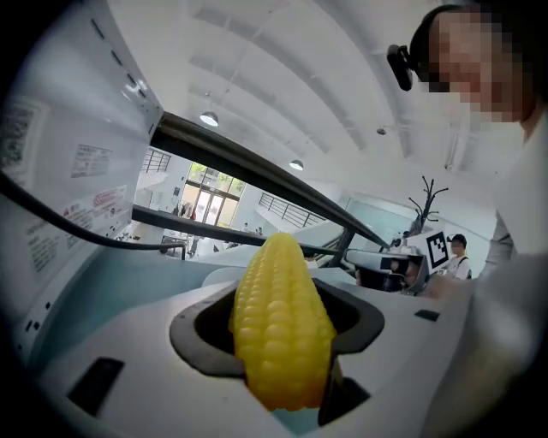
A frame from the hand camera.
Query: What's the distance to the spot at pixel 333,170 from the camera position?
A: 440 cm
B: 256 cm
C: 756 cm
Result: A
Query: From the camera's point of view, which is nearer: the spot at pixel 169,162 or the spot at pixel 382,151?
A: the spot at pixel 169,162
B: the spot at pixel 382,151
Result: B
Query: Say the depth of the spot at pixel 205,227.
A: 32 cm
B: 71 cm
Result: A
Query: Identify whichever of the spot at pixel 323,189 and the spot at pixel 269,103 lies farther from the camera.
A: the spot at pixel 269,103
B: the spot at pixel 323,189
Result: B
Query: Find the depth of the spot at pixel 377,133.
A: 251 cm
B: 717 cm
C: 424 cm
D: 1212 cm
Result: A
